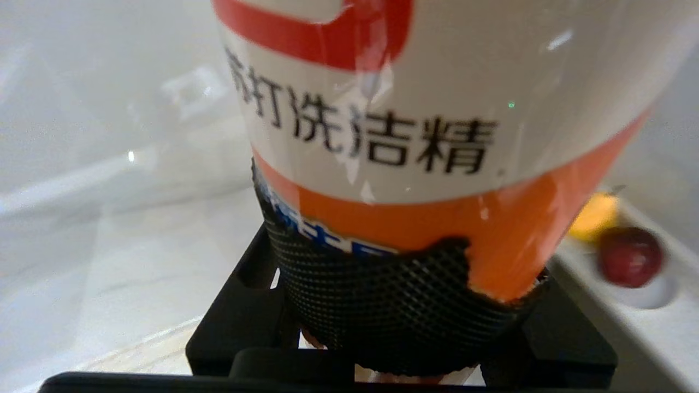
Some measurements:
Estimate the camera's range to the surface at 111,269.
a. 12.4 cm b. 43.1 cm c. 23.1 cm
b
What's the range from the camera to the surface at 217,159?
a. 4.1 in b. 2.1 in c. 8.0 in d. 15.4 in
d
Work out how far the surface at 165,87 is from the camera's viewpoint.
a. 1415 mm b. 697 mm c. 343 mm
c
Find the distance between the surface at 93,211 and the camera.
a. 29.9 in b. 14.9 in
b
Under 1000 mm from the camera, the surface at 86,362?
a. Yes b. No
a
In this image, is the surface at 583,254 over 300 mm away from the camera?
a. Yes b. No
a
